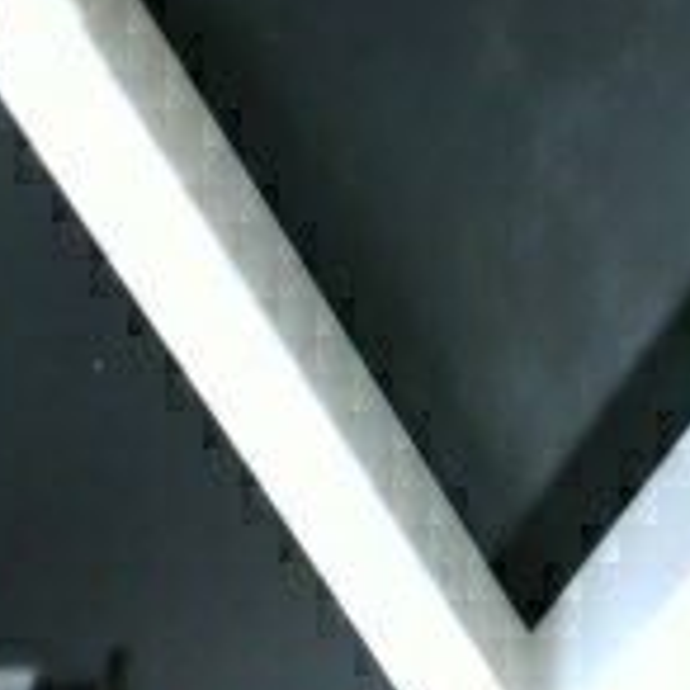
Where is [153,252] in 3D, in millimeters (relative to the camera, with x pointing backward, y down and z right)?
(-176, -12, -44)

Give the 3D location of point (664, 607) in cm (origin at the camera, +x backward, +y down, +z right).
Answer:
(-18.3, 3.7, 8.0)

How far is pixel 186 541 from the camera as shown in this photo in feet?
0.74

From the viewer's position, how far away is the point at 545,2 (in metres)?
0.18

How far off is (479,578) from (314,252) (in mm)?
69

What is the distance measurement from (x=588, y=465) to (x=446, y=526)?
0.04 m

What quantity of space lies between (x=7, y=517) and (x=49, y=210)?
0.06 meters

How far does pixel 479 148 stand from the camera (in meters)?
0.19

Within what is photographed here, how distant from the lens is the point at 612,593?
7.75 inches

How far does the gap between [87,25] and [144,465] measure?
8.0 cm

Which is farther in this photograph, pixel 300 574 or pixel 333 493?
pixel 300 574

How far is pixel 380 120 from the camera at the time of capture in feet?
0.63

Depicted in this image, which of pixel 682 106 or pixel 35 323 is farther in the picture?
pixel 35 323

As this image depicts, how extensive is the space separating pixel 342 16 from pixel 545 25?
0.166ft

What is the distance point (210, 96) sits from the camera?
0.19m

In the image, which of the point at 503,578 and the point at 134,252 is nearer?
the point at 134,252

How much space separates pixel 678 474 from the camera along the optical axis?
0.635ft

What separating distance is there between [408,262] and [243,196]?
4.4 cm

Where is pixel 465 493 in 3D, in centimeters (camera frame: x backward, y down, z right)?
(-21.3, 2.4, 3.5)

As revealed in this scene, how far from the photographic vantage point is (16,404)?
0.22 m

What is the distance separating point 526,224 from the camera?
0.19m
